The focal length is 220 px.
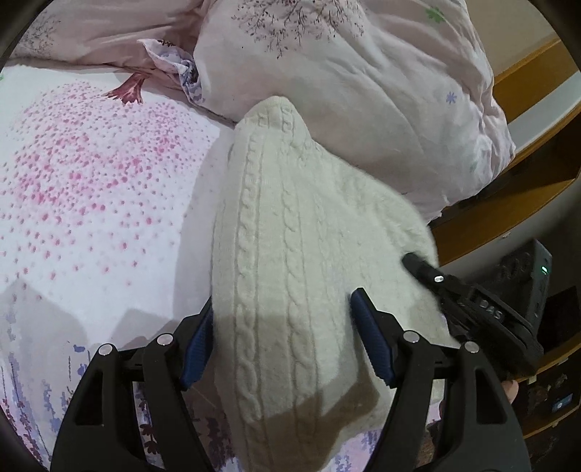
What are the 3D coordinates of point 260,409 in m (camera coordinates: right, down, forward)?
(-0.012, 0.069, 0.068)

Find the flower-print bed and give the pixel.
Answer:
[91,188]

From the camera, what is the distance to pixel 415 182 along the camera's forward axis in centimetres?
27.3

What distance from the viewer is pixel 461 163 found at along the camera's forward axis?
0.787 feet

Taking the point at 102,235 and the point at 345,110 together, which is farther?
the point at 345,110

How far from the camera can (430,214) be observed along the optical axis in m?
0.385

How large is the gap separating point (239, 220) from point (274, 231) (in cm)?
1.8

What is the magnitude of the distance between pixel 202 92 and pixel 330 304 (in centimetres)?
21.0

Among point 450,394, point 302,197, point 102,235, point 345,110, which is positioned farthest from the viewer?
point 345,110

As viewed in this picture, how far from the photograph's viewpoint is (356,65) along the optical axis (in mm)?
154

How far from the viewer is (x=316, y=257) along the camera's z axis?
0.114 m

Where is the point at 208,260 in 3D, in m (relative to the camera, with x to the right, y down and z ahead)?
(-0.051, 0.015, 0.134)

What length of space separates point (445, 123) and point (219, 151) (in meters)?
0.257

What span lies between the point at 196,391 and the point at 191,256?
3.07 inches

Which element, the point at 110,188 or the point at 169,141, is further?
the point at 169,141

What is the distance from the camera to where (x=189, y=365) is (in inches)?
2.52

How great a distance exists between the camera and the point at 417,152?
227 millimetres

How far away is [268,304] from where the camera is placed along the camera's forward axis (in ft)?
0.294

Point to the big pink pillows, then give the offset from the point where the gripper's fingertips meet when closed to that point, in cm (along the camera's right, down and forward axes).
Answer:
(363, 80), offset (7.0, -18.1, 3.4)

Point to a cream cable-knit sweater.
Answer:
(290,232)
